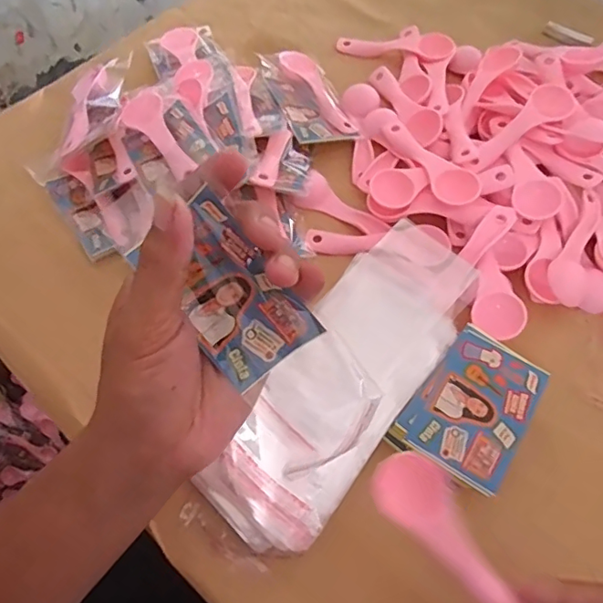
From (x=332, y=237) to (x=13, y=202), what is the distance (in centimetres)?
27.0

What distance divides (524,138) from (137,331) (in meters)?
0.363

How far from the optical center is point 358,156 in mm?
458

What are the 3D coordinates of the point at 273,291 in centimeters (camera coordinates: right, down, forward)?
(-1.4, -0.5, 25.8)

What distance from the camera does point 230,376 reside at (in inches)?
10.51

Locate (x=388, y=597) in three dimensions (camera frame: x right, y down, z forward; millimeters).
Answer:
(48, 163, 291)

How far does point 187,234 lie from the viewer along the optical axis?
221mm

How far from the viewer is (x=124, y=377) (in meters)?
0.232

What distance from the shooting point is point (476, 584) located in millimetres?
262

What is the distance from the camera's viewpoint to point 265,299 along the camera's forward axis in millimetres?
262

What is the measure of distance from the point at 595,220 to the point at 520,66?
17.4cm

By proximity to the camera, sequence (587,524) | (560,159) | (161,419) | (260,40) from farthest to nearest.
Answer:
(260,40) > (560,159) > (587,524) > (161,419)

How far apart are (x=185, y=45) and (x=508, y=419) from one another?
44.0cm

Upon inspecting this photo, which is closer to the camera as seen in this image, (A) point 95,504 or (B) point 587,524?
(A) point 95,504

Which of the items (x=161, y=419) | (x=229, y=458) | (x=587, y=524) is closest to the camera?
(x=161, y=419)

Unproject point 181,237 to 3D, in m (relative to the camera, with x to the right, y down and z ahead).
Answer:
(-0.050, -0.027, 0.220)

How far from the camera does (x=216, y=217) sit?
9.92 inches

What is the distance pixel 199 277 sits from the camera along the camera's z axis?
10.31 inches

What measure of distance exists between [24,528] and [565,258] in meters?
0.391

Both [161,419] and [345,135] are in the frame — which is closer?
[161,419]

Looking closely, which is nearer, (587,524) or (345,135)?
(587,524)

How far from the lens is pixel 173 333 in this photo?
23.3cm

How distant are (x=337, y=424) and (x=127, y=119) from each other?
0.287 m
